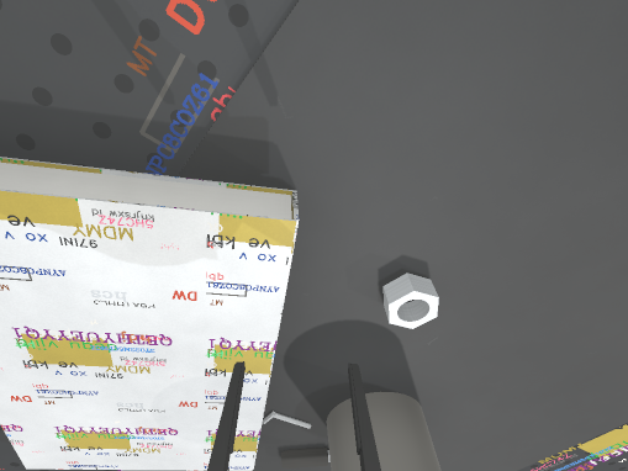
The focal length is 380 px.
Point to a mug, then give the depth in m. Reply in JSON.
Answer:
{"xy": [399, 465], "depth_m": 0.231}

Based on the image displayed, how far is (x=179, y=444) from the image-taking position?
0.808 ft

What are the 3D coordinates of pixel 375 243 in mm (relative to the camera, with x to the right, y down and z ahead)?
(30, 4, 190)

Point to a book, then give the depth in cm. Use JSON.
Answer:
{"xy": [105, 303], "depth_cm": 16.8}

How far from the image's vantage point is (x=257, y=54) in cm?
13.6

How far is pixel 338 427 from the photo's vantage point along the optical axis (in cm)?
26.5

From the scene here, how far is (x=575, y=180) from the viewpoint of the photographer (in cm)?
17.6

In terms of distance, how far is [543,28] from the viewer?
13.7 centimetres

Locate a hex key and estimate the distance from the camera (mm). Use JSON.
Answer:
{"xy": [286, 419], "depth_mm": 278}

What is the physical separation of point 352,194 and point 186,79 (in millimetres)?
81

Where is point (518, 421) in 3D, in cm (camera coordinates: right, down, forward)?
(16.3, 14.8, 30.8)

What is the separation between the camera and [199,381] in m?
0.207

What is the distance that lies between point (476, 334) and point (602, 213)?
0.096 metres

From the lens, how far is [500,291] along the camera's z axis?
0.711ft

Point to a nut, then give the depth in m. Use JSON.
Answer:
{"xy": [413, 308], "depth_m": 0.212}

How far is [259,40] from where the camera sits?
0.134m

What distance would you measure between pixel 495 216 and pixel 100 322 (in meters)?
0.192

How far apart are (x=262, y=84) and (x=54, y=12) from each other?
0.071 m
